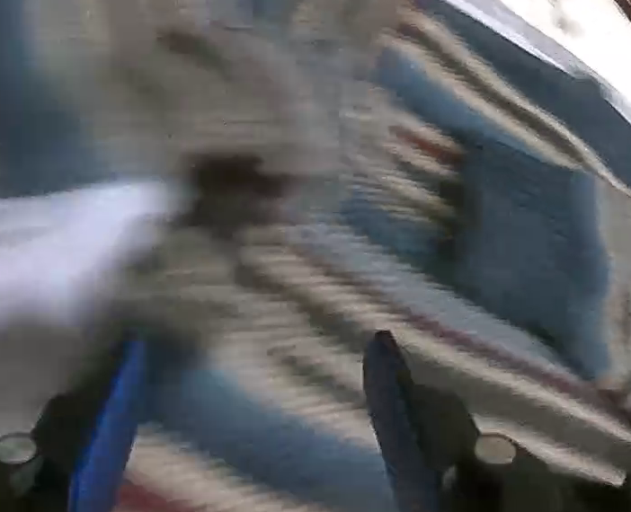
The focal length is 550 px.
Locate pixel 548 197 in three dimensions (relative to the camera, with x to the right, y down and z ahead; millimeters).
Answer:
(127, -30, 282)

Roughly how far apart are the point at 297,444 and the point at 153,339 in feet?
0.20

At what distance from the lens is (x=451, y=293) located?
0.23m

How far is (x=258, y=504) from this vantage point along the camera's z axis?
15.5 cm

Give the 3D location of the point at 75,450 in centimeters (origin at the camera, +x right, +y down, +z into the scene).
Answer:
(-3.6, 3.1, 7.6)

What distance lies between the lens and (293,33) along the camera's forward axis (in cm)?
23.8

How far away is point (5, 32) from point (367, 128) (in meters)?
0.16

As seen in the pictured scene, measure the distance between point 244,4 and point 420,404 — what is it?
18.9cm

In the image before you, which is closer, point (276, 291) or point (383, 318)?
point (276, 291)

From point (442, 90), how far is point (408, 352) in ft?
0.49

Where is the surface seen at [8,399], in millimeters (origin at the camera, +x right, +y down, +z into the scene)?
(-76, 38, 121)

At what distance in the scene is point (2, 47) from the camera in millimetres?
134

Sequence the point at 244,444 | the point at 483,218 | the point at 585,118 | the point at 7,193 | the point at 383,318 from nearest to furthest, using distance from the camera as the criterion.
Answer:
the point at 7,193
the point at 244,444
the point at 383,318
the point at 483,218
the point at 585,118

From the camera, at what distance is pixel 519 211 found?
271 millimetres

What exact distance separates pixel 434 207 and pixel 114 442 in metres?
0.19

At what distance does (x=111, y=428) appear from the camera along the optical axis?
0.09m

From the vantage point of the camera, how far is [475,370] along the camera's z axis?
0.22 m

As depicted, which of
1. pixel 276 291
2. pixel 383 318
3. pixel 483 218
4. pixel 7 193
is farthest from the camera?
pixel 483 218

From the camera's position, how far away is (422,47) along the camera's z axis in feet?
0.91

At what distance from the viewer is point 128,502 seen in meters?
0.13

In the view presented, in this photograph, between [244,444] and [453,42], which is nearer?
[244,444]

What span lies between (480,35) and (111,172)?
23.3cm

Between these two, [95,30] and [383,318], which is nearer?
[95,30]
